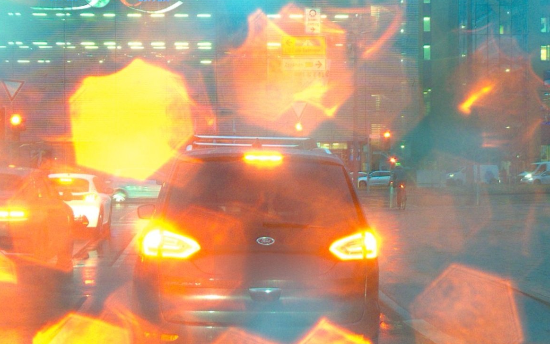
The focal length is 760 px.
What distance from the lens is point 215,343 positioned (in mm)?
4945

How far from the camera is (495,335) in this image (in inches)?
303

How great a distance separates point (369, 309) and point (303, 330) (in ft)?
1.54

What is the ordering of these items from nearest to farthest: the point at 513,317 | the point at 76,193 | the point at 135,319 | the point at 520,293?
the point at 135,319 → the point at 513,317 → the point at 520,293 → the point at 76,193

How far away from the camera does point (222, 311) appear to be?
5.02m

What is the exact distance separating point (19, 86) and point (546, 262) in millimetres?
19304

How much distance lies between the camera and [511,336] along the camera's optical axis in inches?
305

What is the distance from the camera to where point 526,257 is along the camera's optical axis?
41.9 ft

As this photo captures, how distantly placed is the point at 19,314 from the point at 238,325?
13.4ft

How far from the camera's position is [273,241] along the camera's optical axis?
16.8ft

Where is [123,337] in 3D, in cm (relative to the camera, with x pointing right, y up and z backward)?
(-100, -104, -501)

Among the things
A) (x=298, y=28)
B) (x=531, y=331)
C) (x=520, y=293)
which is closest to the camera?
(x=531, y=331)

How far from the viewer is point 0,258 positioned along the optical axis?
1002 centimetres

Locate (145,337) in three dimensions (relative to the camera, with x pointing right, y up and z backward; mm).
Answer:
(-846, -1031, -4979)

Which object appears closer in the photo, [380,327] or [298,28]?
[380,327]

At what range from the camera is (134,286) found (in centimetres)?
501

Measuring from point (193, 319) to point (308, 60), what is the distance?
23.2m

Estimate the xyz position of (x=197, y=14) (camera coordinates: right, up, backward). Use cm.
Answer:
(-275, 535, -2718)

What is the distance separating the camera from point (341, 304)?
508cm

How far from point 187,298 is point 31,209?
19.4ft

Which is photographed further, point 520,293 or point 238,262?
point 520,293

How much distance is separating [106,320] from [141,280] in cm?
33

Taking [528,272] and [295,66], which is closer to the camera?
[528,272]
